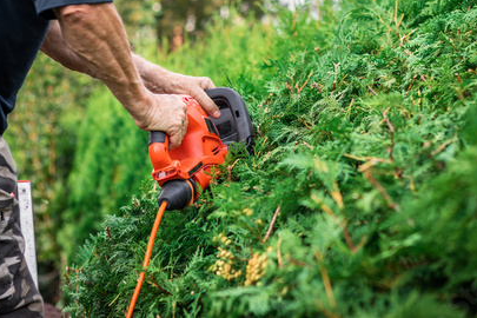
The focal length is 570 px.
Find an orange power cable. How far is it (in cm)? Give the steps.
Location: (146, 259)
Endpoints: (128, 317), (164, 201)
Size in the image = √((164 − 128)² + (317 − 201)²) = 121 px
Physical size ≈ 19.0 cm
Distance from the camera = focal length × physical size ÷ size in the image = 570 × 19.0 ÷ 121 = 89.5 cm
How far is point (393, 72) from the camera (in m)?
0.999
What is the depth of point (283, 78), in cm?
106.9
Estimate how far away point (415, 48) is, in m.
1.023
